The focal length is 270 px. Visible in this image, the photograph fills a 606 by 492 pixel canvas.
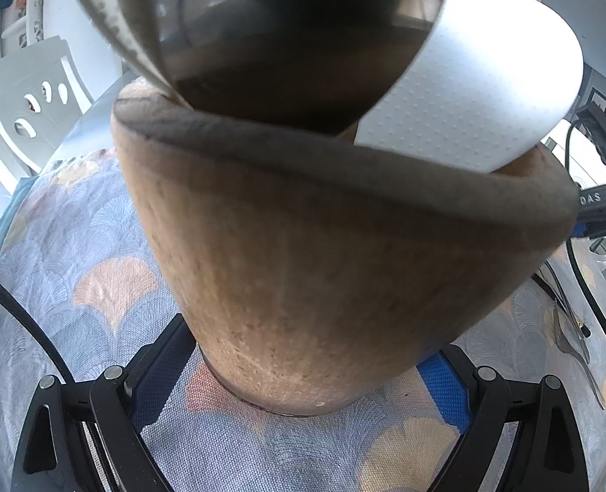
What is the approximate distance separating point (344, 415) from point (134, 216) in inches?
7.10

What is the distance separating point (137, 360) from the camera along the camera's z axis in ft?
0.243

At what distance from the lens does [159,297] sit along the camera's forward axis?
131mm

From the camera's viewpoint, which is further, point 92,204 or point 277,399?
point 92,204

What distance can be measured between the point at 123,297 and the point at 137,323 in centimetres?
2.0

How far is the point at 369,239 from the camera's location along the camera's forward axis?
0.031m

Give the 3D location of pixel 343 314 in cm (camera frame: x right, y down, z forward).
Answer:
(0.6, 1.1, 4.2)

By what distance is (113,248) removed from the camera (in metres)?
0.144

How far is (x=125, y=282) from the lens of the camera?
0.433 feet

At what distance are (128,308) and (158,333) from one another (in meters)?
0.025

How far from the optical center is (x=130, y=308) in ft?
0.403

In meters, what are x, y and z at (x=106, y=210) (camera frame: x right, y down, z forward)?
(-0.148, -0.026, 0.162)

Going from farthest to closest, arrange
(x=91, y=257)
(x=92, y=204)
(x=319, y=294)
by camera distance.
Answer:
(x=92, y=204) → (x=91, y=257) → (x=319, y=294)

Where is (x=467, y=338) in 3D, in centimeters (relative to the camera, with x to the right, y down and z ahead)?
(10.7, 6.0, 14.3)

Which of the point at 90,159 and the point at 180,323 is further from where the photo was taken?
the point at 90,159

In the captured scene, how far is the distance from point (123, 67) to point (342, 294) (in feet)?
2.580

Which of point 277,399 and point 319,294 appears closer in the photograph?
point 319,294

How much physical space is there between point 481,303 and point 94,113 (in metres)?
0.504

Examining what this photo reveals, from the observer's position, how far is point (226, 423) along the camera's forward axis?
97mm

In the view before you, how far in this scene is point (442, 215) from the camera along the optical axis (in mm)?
28

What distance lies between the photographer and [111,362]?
0.330 feet

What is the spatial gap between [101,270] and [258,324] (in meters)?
0.143

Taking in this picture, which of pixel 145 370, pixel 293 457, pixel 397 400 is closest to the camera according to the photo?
pixel 145 370
